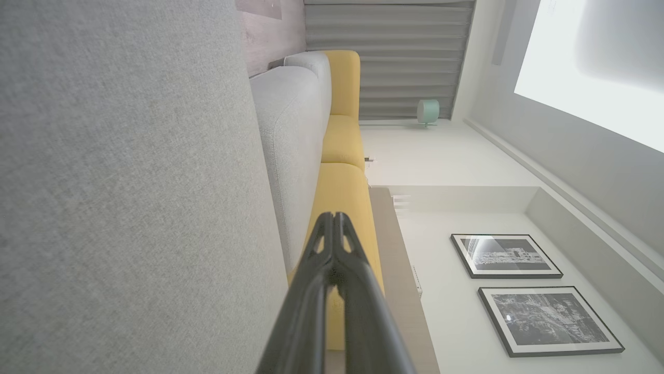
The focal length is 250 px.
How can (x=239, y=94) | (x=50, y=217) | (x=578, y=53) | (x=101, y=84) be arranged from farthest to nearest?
1. (x=578, y=53)
2. (x=239, y=94)
3. (x=101, y=84)
4. (x=50, y=217)

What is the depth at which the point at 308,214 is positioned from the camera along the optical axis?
1063 millimetres

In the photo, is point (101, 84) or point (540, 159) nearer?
point (101, 84)

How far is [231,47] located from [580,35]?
9.918 ft

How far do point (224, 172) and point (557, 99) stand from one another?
303.3 centimetres

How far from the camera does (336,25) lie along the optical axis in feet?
10.53

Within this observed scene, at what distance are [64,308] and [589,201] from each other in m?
2.75

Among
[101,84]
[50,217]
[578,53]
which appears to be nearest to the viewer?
[50,217]

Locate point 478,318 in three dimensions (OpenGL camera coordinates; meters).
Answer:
(0.846, -0.696, -1.434)

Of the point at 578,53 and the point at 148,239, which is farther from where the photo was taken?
the point at 578,53

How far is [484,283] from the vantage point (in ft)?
5.38

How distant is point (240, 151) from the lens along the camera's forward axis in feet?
1.00

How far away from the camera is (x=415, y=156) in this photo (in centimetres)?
266.8

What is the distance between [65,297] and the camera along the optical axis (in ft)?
0.37

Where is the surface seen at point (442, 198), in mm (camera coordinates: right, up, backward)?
(972, -6, -2220)

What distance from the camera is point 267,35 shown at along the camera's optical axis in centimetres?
163.1

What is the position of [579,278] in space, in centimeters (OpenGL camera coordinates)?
(167.7, -54.7, -163.6)

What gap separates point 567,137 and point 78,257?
2.99 metres

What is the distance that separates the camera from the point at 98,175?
127 mm

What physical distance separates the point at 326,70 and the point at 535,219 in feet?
7.26

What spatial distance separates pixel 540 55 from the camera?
243.8 centimetres

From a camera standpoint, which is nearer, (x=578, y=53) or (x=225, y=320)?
(x=225, y=320)

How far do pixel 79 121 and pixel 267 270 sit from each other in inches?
12.69
